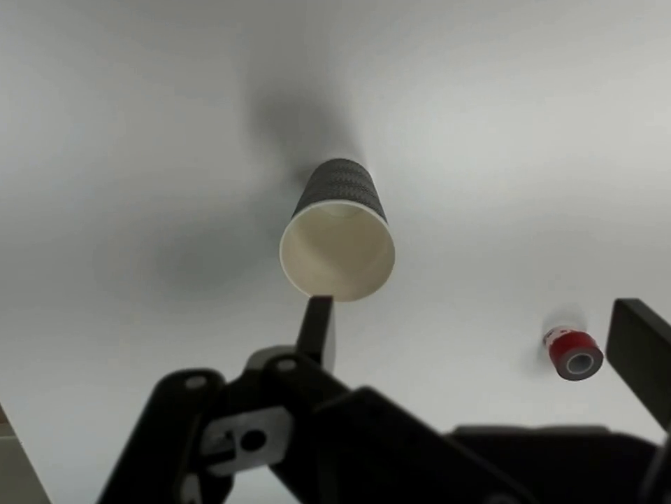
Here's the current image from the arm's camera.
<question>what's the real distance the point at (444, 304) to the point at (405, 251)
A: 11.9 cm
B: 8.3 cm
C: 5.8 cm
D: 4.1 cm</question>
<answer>B</answer>
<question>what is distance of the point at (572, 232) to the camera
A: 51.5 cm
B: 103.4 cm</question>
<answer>A</answer>
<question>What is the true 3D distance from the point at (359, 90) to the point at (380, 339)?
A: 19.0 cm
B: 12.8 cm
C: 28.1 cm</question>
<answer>C</answer>
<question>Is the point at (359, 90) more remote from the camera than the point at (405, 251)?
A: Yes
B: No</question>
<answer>B</answer>
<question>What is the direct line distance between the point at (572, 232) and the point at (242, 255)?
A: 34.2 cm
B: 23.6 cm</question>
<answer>A</answer>
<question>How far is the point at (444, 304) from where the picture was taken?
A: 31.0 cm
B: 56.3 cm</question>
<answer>B</answer>
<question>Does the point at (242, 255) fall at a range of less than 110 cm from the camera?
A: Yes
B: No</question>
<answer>A</answer>
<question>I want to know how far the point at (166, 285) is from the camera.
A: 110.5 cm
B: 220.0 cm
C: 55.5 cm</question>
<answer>C</answer>
